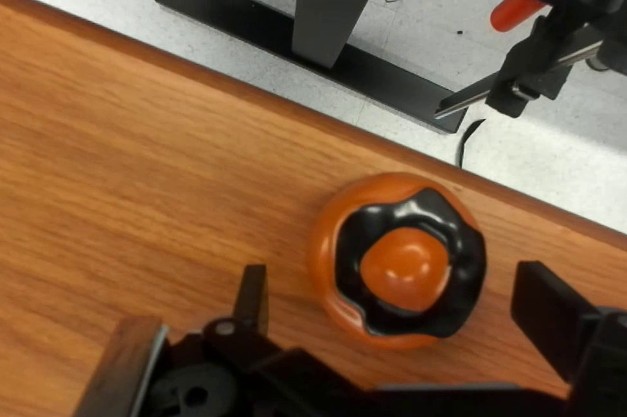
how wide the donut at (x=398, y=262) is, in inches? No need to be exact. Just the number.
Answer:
3
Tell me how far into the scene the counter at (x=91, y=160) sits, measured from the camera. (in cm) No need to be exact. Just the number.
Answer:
18
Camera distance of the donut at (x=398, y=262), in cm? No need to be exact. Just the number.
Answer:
17
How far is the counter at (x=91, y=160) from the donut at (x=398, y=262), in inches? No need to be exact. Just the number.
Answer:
5
